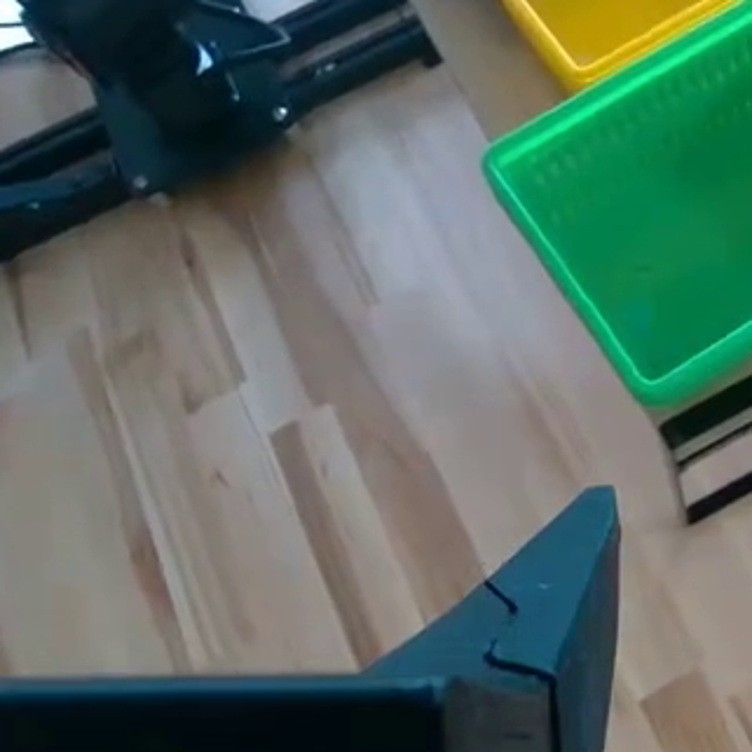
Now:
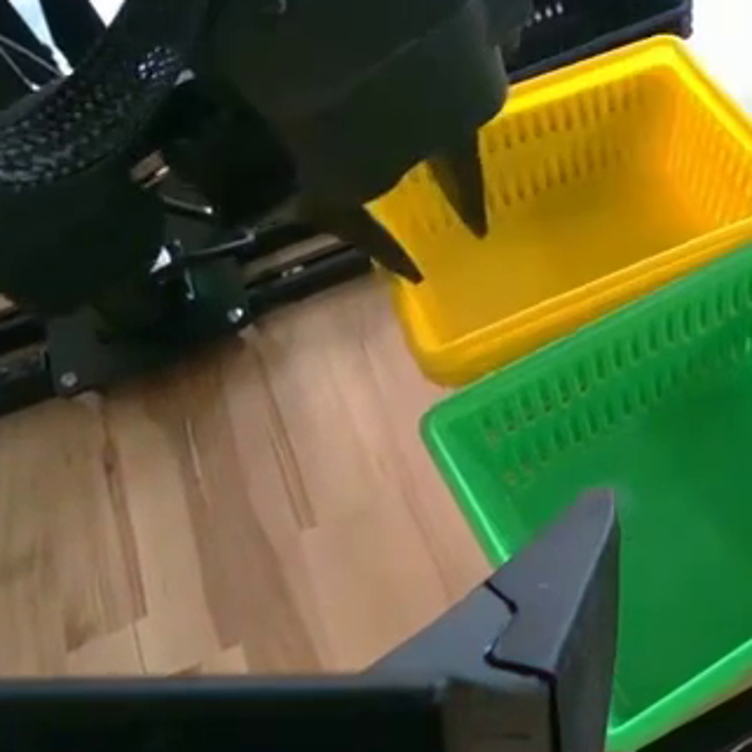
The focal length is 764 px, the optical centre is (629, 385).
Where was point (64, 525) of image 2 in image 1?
[161, 313]
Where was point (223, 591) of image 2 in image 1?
[308, 360]
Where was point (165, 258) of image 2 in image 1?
[206, 61]
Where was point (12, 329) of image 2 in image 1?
[80, 137]
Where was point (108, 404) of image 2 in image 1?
[178, 205]
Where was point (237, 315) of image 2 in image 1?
[281, 114]
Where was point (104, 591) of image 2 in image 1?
[207, 365]
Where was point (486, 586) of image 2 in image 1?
on the gripper
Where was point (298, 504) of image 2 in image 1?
[362, 285]
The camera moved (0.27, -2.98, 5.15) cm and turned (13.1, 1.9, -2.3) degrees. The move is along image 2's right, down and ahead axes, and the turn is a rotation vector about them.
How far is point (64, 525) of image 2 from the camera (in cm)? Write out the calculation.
In image 1: (161, 313)
Lens distortion: too large to triangulate
Depth by eye ~ 45.3 cm
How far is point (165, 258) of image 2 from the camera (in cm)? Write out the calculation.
In image 1: (206, 61)
Lens distortion: small
With the camera's turn undone = (206, 61) rotated by (-13.1, -1.9, 2.3) degrees = (212, 232)
Disparity in x = 212 - 165 = 47 px
Pixels from centre = 212 - 629 = -417 px
Depth = (focal length * move right - pixels from centre * move ahead) / disparity = (764 * 0.27 - (-417) * 5.15) / 47 = (206.28 - (-2147.55)) / 47 = 2353.83 / 47 = 50.1 cm
